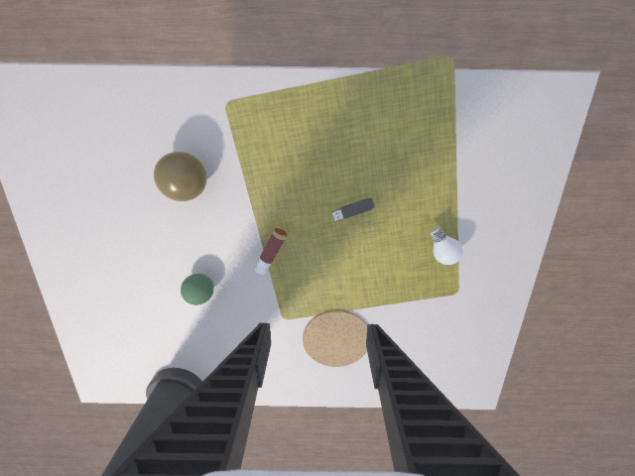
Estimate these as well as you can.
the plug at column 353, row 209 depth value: 39.3cm
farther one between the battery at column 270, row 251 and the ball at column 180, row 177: the battery
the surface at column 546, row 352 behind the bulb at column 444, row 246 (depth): 118.0cm
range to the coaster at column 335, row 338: 47.3cm
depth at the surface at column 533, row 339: 153.9cm
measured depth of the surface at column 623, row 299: 145.1cm
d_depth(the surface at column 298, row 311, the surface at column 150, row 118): 9.7cm
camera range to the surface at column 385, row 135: 36.8cm
